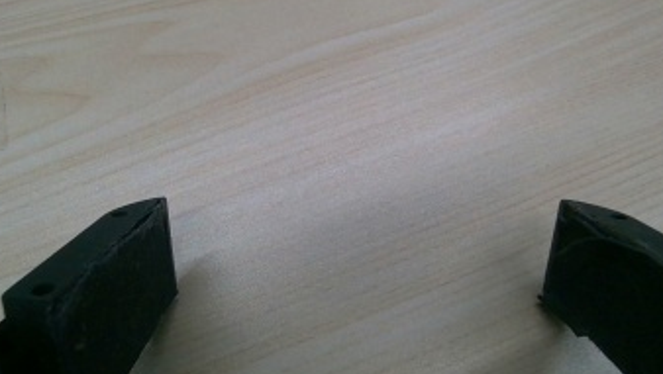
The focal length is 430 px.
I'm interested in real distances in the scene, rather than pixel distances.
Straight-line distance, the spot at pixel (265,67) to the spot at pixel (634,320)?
Around 4.3 in
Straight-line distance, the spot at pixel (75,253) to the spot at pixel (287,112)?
Around 2.8 in
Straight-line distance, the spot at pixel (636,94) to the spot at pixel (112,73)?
Around 6.1 in
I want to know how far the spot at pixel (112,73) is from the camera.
Around 5.0 in
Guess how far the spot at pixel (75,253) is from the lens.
Around 2.5 in
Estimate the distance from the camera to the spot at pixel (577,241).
Around 3.1 in
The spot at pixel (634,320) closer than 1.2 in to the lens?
No
